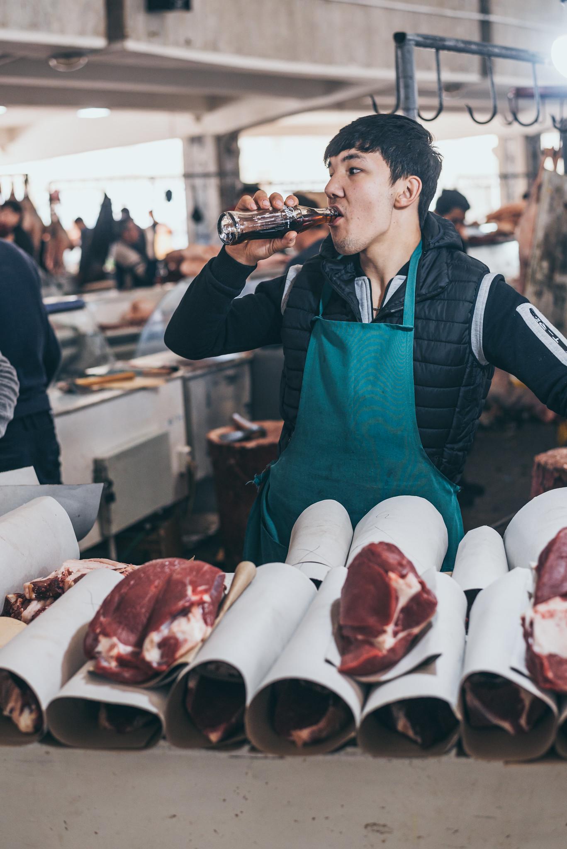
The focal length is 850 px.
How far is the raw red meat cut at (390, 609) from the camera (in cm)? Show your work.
Edge pixels: (380, 541), (380, 673)
Physical span ~ 19.5 cm
Span in pixels = 673 - 541 = 132 px
Distance = focal length * physical span / span in pixels = 850 * 19.5 / 132 = 125.6 cm
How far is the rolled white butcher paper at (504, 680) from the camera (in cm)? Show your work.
Edge pixels: (511, 569), (516, 760)
Physical span ~ 26.7 cm
Span in pixels = sqrt((516 - 511)**2 + (760 - 569)**2) = 191 px
Distance = focal length * physical span / span in pixels = 850 * 26.7 / 191 = 118.8 cm
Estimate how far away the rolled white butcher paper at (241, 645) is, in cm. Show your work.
Edge pixels: (280, 563), (191, 748)
Physical span ~ 30.6 cm
Span in pixels = sqrt((280 - 191)**2 + (748 - 563)**2) = 205 px
Distance = focal length * physical span / span in pixels = 850 * 30.6 / 205 = 126.9 cm
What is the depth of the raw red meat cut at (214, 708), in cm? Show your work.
Edge pixels: (213, 661), (213, 745)
Physical span ~ 12.7 cm
Span in pixels = 745 - 661 = 84 px
Distance = focal length * physical span / span in pixels = 850 * 12.7 / 84 = 128.5 cm
